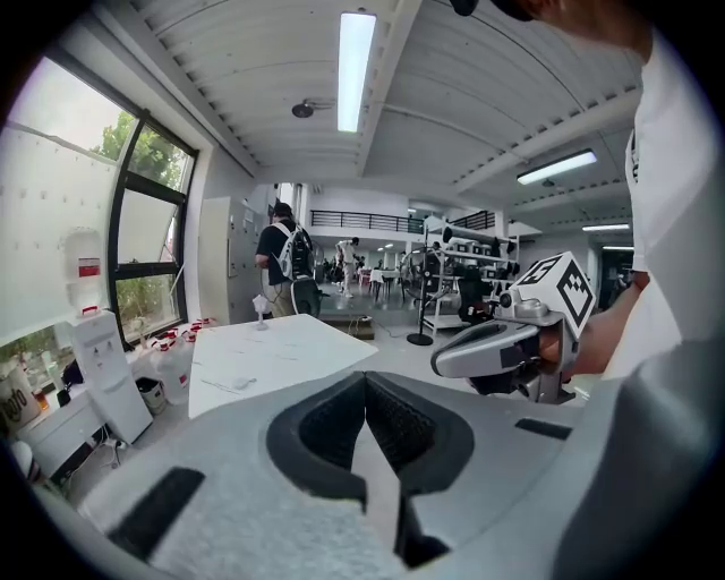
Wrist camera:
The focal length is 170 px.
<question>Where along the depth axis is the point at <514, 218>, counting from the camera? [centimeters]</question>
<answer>Somewhere near 338.1 centimeters.</answer>
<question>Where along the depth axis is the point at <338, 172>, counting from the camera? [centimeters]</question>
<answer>Somewhere near 270.1 centimeters.</answer>
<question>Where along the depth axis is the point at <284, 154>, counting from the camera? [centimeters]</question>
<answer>Somewhere near 225.6 centimeters.</answer>
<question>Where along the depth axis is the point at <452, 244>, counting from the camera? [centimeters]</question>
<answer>Somewhere near 280.1 centimeters.</answer>
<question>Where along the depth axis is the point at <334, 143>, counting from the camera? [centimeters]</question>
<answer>Somewhere near 206.0 centimeters.</answer>
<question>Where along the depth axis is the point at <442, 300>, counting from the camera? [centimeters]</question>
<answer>Somewhere near 283.1 centimeters.</answer>
